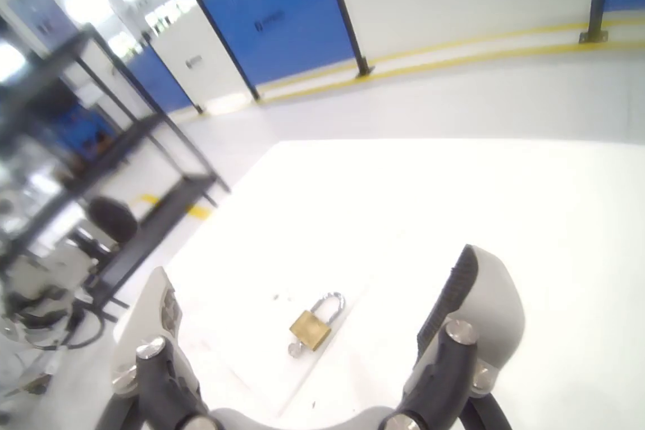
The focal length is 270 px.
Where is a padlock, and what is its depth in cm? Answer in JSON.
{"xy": [311, 332], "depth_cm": 32.4}
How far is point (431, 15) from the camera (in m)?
1.619
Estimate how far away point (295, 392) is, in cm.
30.3
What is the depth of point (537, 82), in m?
1.231
